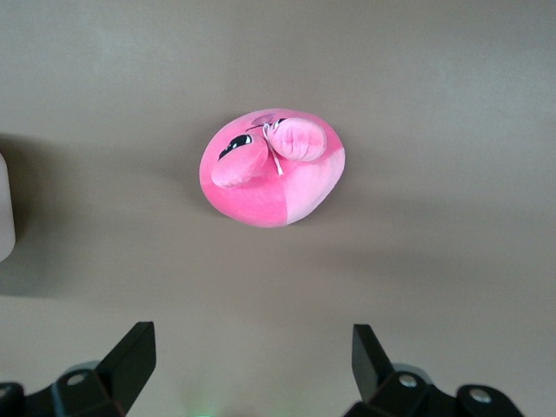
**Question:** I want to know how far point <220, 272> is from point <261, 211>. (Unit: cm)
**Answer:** about 21.4 cm

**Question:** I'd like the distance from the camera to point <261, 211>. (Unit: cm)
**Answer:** about 37.4 cm

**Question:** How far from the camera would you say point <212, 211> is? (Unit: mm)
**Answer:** about 517 mm

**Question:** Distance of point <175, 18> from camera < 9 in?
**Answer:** no

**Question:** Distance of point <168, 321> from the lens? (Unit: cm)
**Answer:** about 57.2 cm

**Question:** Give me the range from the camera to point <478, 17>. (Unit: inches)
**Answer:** about 17.6 in

